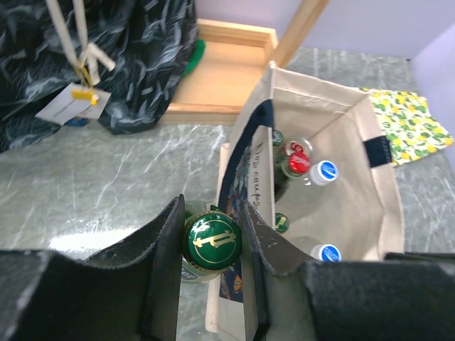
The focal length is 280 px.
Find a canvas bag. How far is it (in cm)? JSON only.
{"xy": [357, 218], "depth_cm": 37.1}
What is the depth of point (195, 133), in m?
0.572
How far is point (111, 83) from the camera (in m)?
0.476
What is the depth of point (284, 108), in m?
0.406
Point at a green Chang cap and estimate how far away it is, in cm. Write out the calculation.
Position in the image: (212, 246)
Edges: (184, 241), (241, 241)
Span in the image = 241 − 184 = 57 px
Actual span ≈ 1.8 cm
Distance = focal length × actual span ÷ span in the image = 280 × 1.8 ÷ 57 = 8.8 cm
